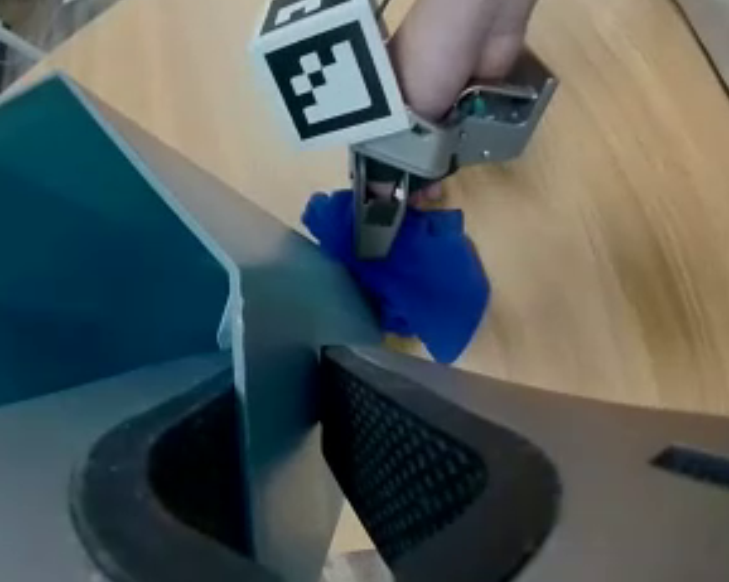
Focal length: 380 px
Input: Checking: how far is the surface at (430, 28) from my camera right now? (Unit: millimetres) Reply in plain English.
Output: 158 millimetres, roughly.
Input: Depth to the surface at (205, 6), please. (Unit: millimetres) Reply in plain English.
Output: Around 406 millimetres.
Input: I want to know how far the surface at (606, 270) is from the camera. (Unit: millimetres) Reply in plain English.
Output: Looks like 335 millimetres.
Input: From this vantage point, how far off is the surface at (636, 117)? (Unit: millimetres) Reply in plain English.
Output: The surface at (636, 117) sits about 319 millimetres away.
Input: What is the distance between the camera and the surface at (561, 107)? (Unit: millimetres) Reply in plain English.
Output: It's 333 millimetres away.
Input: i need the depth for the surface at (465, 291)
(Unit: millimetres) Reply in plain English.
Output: Its depth is about 304 millimetres.
